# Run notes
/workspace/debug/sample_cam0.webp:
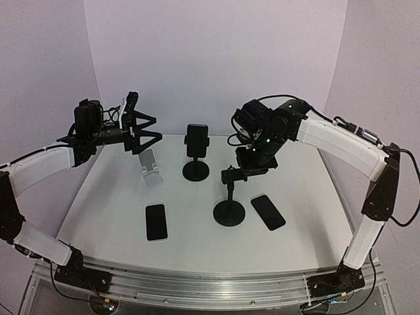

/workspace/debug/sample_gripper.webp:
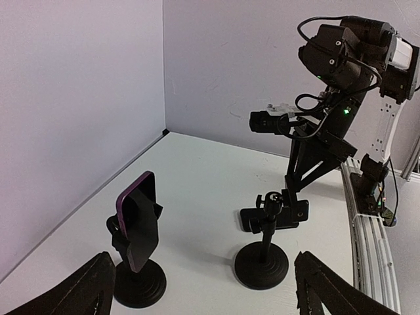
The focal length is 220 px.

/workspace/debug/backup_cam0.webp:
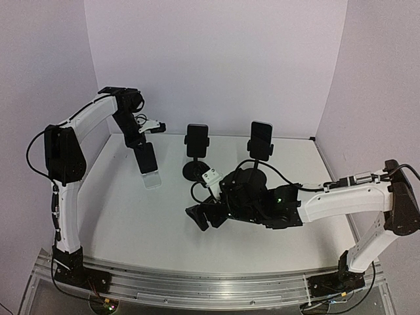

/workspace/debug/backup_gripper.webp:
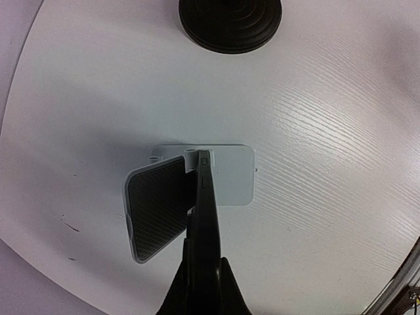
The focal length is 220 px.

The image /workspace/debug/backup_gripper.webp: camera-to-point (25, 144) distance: 0.26 m.
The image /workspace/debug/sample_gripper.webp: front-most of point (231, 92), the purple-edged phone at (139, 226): The purple-edged phone at (139, 226).
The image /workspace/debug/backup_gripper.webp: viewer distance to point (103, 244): 0.27 m.
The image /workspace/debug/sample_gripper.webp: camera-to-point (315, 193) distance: 0.62 m.
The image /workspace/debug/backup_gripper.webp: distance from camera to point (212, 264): 0.07 m.
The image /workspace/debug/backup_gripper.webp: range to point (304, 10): 0.20 m.
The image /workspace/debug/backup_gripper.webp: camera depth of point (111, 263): 0.28 m.
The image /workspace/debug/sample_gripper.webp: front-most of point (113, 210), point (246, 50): Point (113, 210).
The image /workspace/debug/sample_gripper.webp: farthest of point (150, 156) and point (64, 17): Point (150, 156).
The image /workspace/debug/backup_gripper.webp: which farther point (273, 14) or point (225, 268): Point (273, 14).
